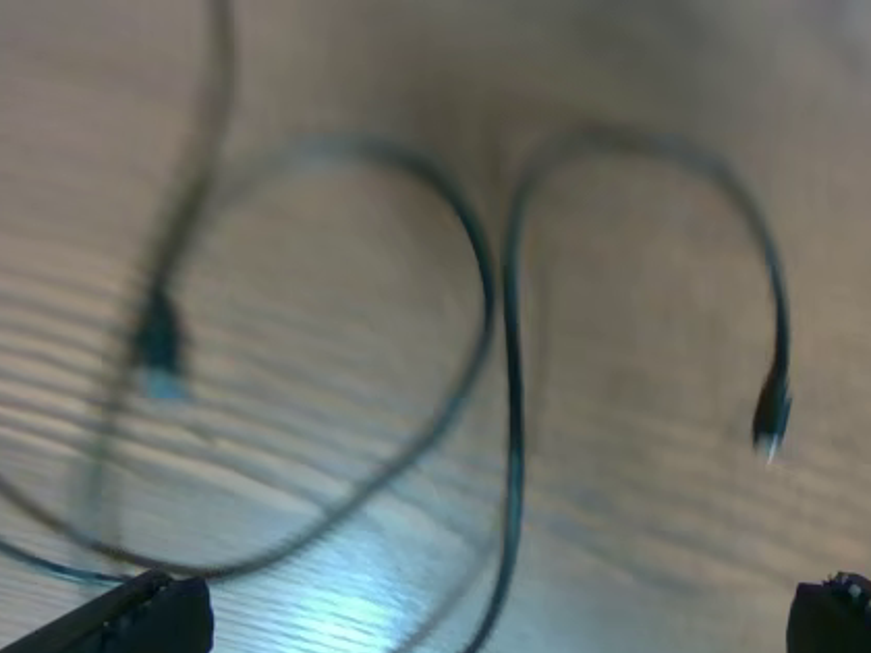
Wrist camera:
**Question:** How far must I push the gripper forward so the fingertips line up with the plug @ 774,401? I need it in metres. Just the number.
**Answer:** 0.174

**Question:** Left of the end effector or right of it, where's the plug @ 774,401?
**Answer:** right

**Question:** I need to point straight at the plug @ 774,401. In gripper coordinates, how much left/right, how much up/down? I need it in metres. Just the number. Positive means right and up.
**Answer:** [0.112, -0.060]

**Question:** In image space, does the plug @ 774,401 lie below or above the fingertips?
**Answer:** above

